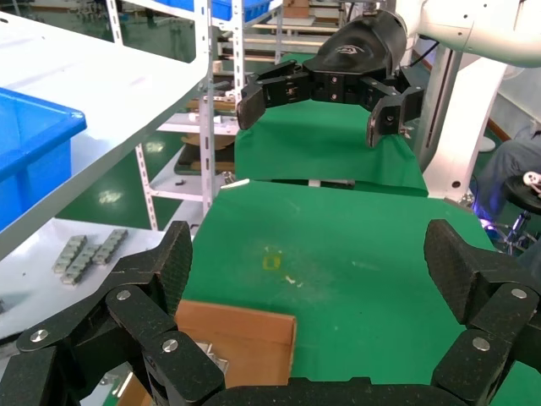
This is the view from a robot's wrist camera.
From where this photo was taken, how far away is point (518, 106)? Answer: 10.1 feet
What depth would a depth sensor at the camera report for point (202, 46)? Answer: 2.3 feet
Which object has the greater depth, point (347, 252) or point (451, 150)? Answer: point (451, 150)
Could you estimate how far point (374, 258) is from the camera? Answer: 2.3 feet
